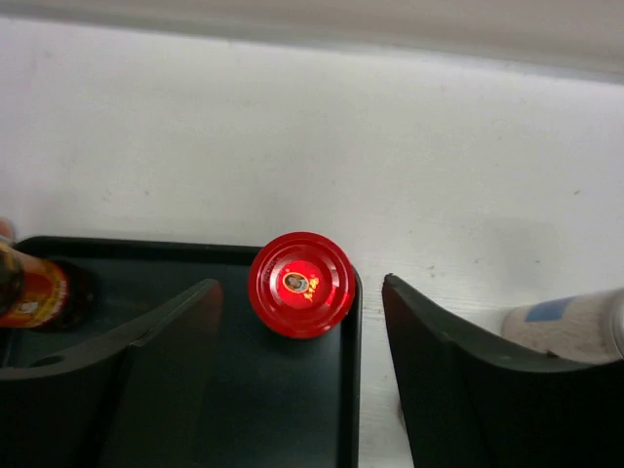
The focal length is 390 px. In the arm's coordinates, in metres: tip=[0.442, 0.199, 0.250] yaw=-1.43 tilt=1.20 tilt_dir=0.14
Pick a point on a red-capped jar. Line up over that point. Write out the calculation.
Red-capped jar: at (302, 277)
Where the gripper would land: (306, 314)
Gap right in the picture ≈ -0.003 m
Gap up in the picture ≈ 0.023 m
Picture right, in the arm's axes = (cos(yaw), sin(yaw)) = (cos(-1.43), sin(-1.43)) = (0.140, -0.990)
Picture up, in the arm's axes = (-sin(yaw), cos(yaw)) = (0.990, 0.140)
Move = gap right * picture right + gap up * picture up = -0.003 * (0.140, -0.990) + 0.023 * (0.990, 0.140) = (0.022, 0.006) m
New position = tip + move = (0.442, 0.199) + (0.022, 0.006) = (0.464, 0.205) m
Distance to move = sqrt(0.022^2 + 0.006^2) = 0.023 m
Lined up before moving (within 0.02 m)? 0.023 >= 0.02, so no
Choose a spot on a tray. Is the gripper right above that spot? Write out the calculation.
Tray: at (283, 395)
Where the gripper would land: (306, 314)
Gap right in the picture ≈ -0.026 m
Gap up in the picture ≈ -0.053 m
Picture right, in the arm's axes = (cos(yaw), sin(yaw)) = (cos(-1.43), sin(-1.43)) = (0.140, -0.990)
Picture up, in the arm's axes = (-sin(yaw), cos(yaw)) = (0.990, 0.140)
Move = gap right * picture right + gap up * picture up = -0.026 * (0.140, -0.990) + (-0.053) * (0.990, 0.140) = (-0.056, 0.018) m
New position = tip + move = (0.442, 0.199) + (-0.056, 0.018) = (0.386, 0.217) m
Distance to move = sqrt((-0.056)^2 + 0.018^2) = 0.059 m
Lined up (within 0.02 m)? 0.059 >= 0.02, so no
